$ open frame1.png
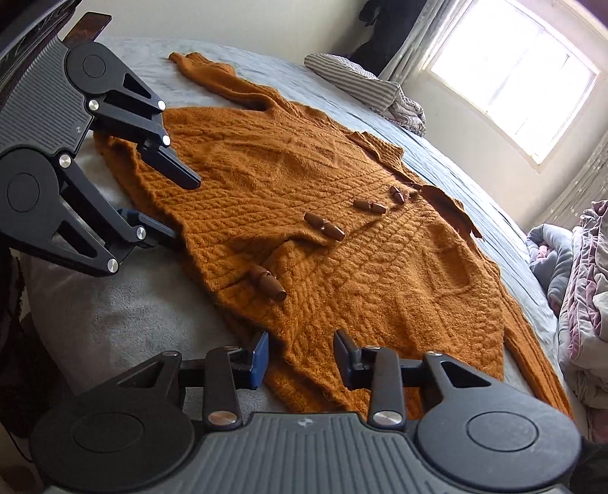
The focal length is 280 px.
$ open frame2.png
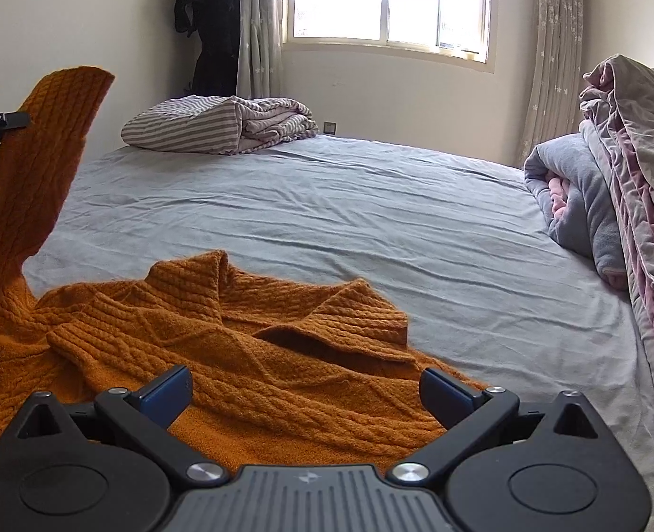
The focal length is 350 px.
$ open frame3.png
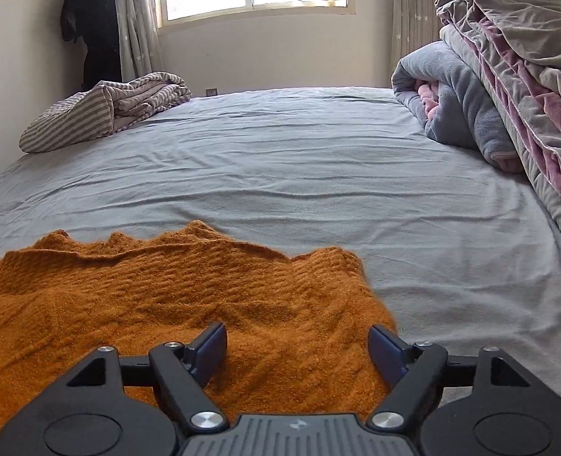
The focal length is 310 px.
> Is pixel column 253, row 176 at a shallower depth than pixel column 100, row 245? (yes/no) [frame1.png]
no
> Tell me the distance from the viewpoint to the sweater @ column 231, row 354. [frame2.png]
28.9 cm
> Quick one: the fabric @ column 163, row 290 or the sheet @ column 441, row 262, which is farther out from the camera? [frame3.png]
the sheet
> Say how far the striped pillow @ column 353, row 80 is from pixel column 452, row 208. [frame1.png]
95.4 cm
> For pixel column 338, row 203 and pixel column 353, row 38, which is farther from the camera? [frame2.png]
pixel column 353, row 38
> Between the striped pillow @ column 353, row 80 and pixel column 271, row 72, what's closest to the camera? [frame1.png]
pixel column 271, row 72
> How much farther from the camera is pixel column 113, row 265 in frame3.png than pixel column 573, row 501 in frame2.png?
20.1 cm
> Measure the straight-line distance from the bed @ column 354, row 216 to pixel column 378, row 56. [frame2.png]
186.1 cm
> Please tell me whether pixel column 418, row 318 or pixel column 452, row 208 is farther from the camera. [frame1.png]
pixel column 452, row 208
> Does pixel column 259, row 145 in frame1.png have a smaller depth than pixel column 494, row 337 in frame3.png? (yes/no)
no
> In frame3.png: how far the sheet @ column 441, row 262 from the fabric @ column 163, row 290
24.4 cm
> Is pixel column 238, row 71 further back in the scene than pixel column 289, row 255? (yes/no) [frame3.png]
yes
